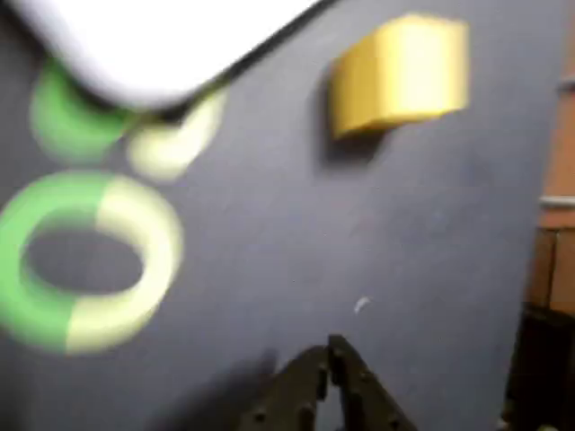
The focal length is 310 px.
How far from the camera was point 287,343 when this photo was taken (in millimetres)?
101

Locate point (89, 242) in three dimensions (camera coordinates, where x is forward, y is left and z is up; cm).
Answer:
(7.3, 4.6, -0.5)

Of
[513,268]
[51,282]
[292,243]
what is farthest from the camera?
[513,268]

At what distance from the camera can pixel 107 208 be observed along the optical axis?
74 mm

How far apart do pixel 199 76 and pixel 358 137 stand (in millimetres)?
55

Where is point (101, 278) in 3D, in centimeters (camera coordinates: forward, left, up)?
(7.5, 4.4, -1.4)

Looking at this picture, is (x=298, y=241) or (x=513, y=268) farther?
(x=513, y=268)

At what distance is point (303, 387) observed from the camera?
72mm

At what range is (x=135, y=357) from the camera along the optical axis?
8.1 centimetres

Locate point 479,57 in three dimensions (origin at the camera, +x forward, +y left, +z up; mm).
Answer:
(126, -78, 65)

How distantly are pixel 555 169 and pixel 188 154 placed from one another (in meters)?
1.36

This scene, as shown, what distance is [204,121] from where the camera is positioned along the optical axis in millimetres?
81

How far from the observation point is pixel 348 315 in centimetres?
11.2

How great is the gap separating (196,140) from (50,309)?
0.172 feet

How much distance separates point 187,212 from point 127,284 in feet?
0.07

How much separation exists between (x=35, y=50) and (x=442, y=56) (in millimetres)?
95

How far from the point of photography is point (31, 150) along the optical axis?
66 mm

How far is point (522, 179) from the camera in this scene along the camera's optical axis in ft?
0.50

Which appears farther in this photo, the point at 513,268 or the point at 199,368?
the point at 513,268

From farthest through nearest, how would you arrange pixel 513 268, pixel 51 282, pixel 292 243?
pixel 513 268
pixel 292 243
pixel 51 282

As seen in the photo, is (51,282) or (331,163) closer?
(51,282)

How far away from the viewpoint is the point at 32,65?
0.214ft
